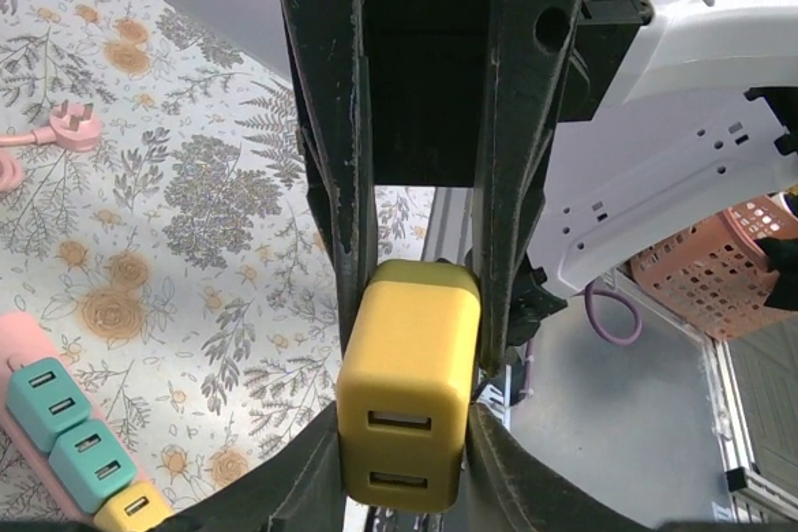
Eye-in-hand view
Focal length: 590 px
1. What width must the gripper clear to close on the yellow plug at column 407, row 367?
Roughly 25 mm
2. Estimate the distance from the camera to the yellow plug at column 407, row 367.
Roughly 112 mm
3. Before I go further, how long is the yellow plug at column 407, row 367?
Roughly 54 mm
